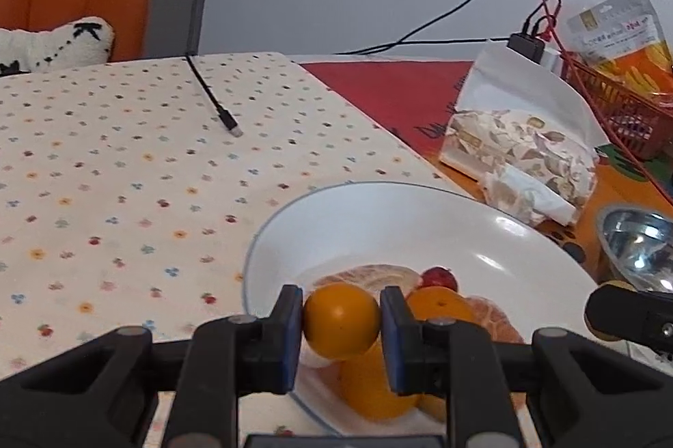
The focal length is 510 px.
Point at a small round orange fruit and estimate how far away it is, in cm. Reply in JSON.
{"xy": [340, 311], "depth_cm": 13.6}
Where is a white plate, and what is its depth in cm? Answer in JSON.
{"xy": [374, 222], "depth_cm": 30.7}
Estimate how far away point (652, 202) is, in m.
0.512
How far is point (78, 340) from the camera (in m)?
0.210
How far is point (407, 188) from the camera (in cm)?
32.2
